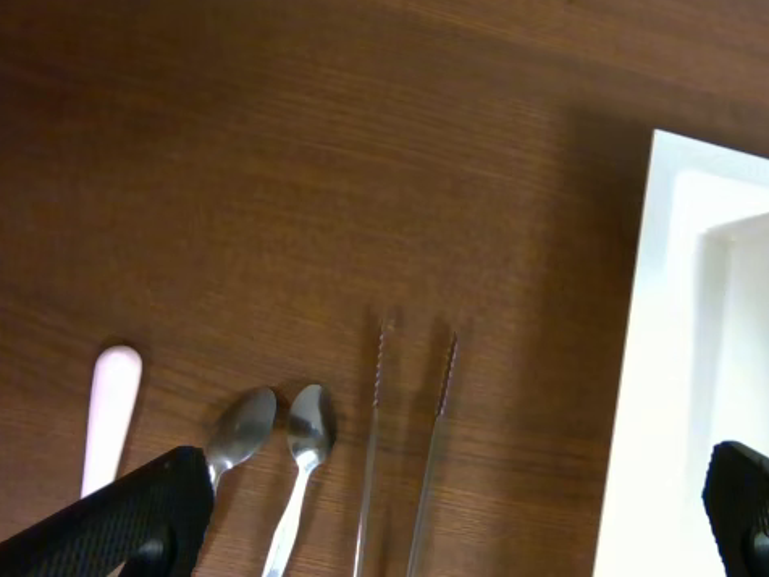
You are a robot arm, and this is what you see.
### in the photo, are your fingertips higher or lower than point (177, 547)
higher

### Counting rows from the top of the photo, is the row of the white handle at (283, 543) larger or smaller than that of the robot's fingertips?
larger

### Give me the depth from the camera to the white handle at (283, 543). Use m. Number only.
0.27

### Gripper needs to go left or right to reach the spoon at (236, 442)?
left

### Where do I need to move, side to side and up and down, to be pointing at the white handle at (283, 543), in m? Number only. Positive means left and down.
[0.09, 0.16]

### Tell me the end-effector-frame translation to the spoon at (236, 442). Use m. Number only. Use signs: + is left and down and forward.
[0.11, 0.11, 0.13]

